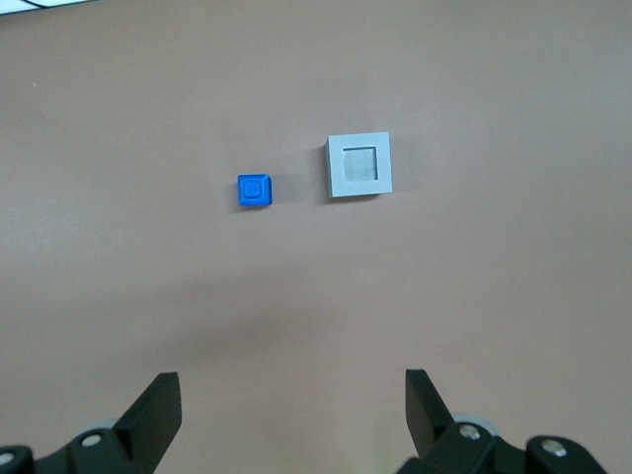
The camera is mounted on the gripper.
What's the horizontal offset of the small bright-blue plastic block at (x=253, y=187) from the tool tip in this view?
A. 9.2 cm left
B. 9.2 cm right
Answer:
A.
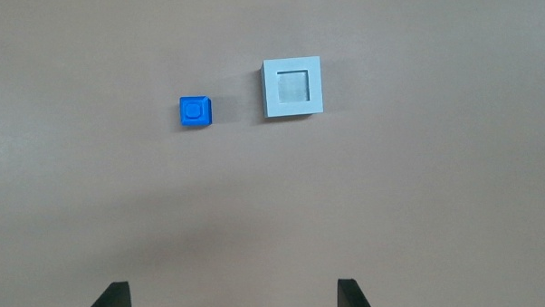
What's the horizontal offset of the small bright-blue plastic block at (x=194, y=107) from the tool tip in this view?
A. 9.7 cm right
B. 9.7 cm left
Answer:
B.
